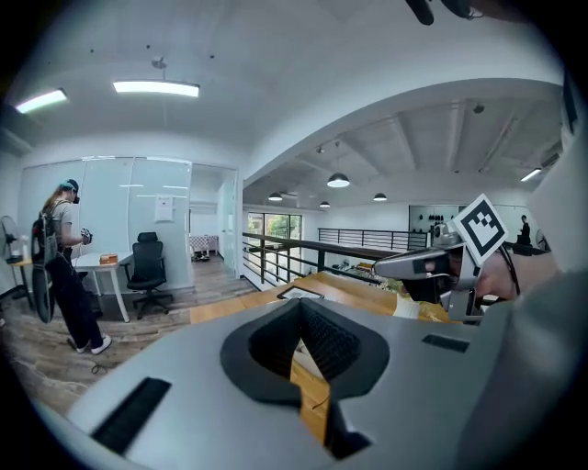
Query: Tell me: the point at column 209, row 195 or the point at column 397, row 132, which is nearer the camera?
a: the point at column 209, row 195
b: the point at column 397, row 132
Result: b
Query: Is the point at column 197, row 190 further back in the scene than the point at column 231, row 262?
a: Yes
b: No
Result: a
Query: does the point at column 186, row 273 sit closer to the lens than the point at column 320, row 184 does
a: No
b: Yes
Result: b
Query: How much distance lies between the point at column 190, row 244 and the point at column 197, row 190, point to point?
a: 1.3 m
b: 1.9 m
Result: b
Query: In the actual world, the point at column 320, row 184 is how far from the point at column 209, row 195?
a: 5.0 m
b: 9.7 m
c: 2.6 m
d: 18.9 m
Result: a
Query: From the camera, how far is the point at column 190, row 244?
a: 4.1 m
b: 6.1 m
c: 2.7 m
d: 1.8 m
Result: a
